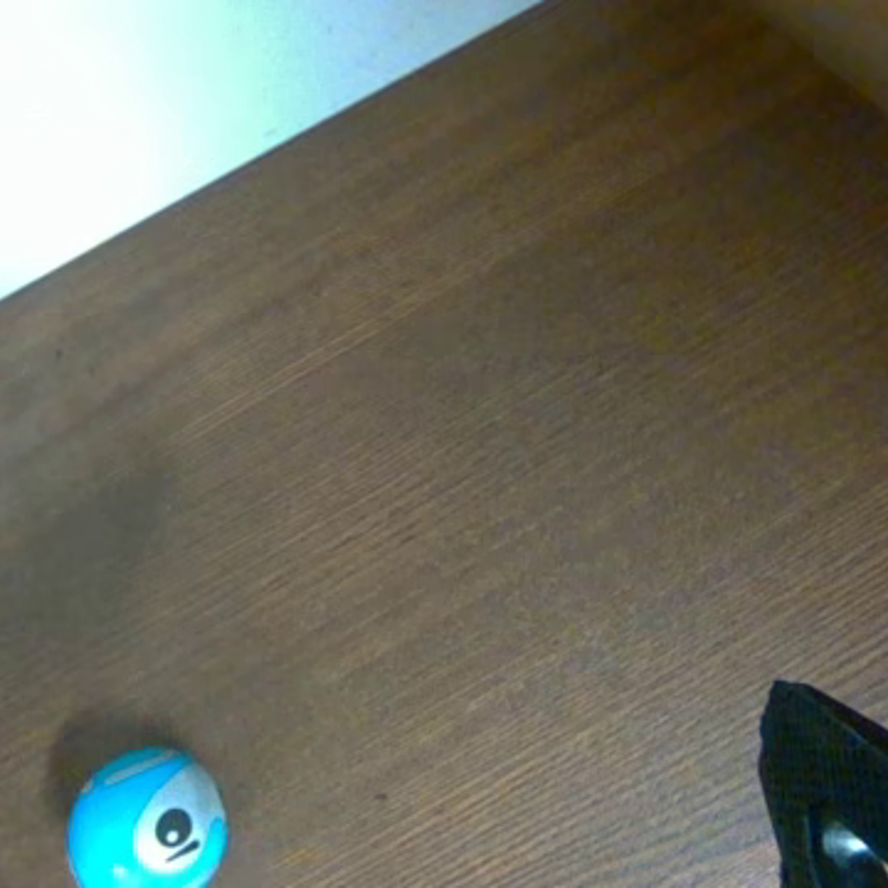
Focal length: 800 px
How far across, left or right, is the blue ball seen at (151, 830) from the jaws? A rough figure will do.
6 centimeters to the left.
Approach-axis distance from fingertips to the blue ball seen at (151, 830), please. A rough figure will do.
About 13 centimeters.
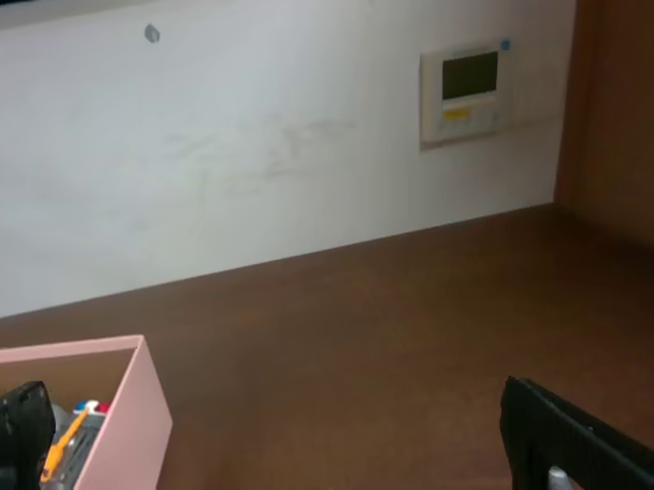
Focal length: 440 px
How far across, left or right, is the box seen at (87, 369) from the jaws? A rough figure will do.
15 centimeters to the left.
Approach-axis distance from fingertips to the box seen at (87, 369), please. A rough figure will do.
About 22 centimeters.
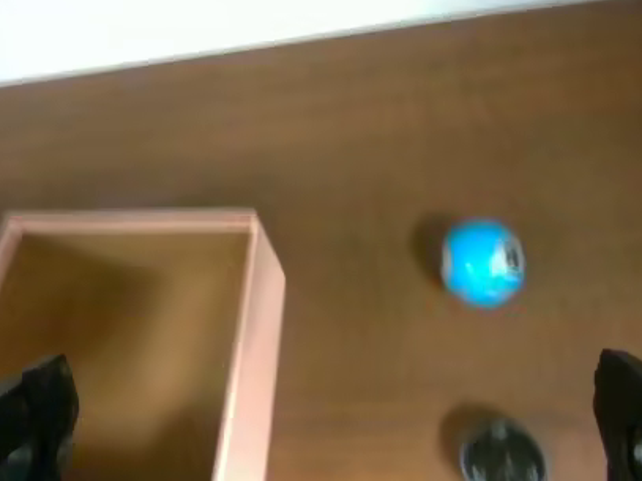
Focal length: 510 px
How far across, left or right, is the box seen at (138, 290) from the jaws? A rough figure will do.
16 centimeters to the left.
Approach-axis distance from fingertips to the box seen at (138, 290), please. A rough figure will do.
About 29 centimeters.
